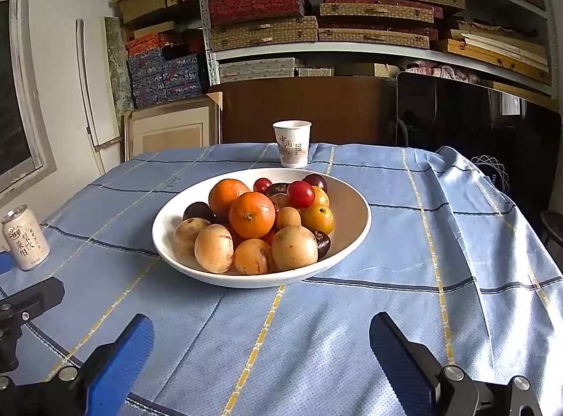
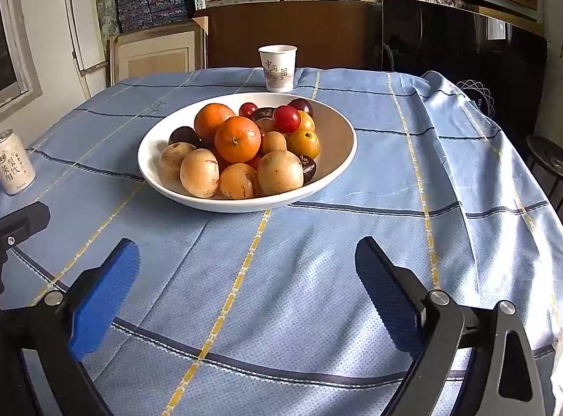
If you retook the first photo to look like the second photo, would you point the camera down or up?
down

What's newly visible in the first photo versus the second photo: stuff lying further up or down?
up

